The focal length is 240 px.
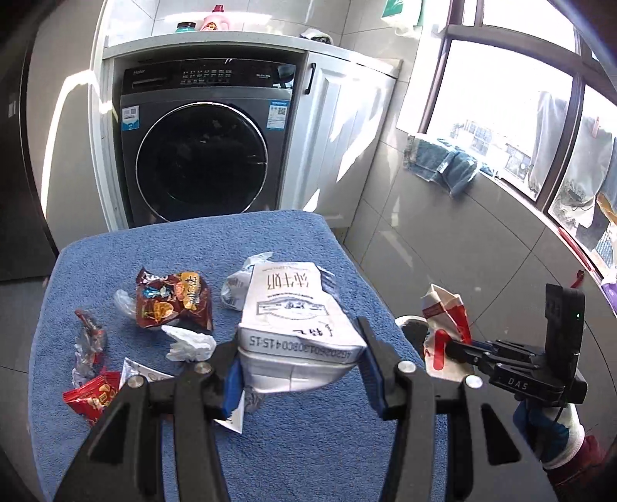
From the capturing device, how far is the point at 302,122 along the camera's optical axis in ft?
2.532

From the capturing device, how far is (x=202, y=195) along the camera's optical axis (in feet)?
2.569

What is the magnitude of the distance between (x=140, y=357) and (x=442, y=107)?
47.56 inches

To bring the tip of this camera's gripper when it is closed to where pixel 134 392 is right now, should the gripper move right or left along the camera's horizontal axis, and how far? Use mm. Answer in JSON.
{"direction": "left", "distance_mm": 57}

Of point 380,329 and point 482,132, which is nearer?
point 380,329

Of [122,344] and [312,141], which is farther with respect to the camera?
[312,141]

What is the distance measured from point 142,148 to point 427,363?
891 mm

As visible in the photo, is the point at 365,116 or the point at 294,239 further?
the point at 365,116

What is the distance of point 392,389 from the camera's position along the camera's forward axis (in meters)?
0.068

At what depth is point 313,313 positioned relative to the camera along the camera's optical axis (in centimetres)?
10.8

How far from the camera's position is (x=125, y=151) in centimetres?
56.8

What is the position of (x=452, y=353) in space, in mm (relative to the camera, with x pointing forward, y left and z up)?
(204, -157, -100)

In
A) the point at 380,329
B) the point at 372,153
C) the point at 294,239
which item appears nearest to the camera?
the point at 380,329

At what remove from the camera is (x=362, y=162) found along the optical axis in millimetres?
982

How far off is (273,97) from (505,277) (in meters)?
0.907

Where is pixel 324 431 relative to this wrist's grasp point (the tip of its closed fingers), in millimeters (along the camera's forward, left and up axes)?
(79, -22, -153)

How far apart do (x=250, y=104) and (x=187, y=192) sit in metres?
0.378

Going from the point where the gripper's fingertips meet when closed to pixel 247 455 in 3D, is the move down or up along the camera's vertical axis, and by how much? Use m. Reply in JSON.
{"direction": "down", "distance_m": 0.164}

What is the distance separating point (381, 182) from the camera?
96.5cm

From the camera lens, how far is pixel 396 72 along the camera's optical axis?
697 mm

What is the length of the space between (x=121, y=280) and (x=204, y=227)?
0.192 metres

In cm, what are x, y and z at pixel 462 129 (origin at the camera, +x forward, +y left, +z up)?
(67.3, -61.6, 51.0)

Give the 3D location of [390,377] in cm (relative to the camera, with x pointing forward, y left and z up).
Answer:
(7.1, -2.9, -4.1)

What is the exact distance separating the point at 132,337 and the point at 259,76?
77.6 centimetres

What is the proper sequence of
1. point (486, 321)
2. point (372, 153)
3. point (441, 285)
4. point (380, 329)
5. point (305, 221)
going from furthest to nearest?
point (372, 153), point (441, 285), point (486, 321), point (305, 221), point (380, 329)

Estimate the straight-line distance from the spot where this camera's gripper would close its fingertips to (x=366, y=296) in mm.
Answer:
266

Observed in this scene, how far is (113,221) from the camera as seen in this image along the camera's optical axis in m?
0.678
